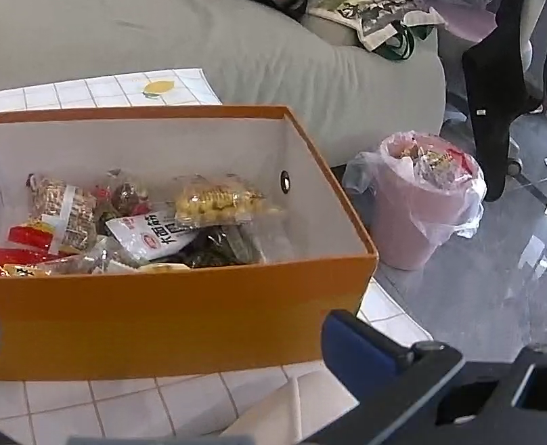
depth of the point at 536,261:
125.1 cm
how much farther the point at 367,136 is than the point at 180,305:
76.1 cm
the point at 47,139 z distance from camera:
43.6 cm
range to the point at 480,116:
130.0 cm
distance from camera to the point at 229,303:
32.8 cm
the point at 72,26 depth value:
86.8 cm
